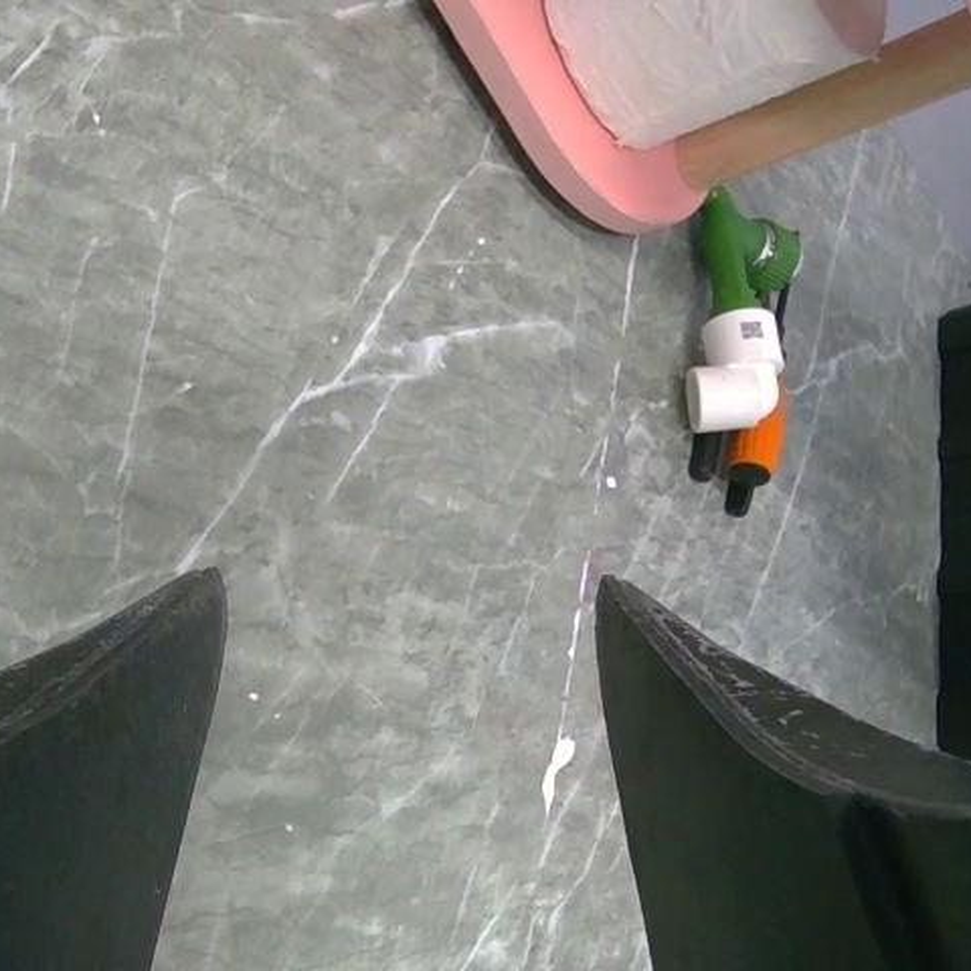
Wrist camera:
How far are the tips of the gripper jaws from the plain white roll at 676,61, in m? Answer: It's 0.293 m.
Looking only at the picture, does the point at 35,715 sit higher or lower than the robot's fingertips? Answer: In the picture, the point at 35,715 appears lower than the robot's fingertips.
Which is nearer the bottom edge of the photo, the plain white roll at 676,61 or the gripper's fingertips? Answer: The gripper's fingertips are closer to the bottom edge than the plain white roll at 676,61.
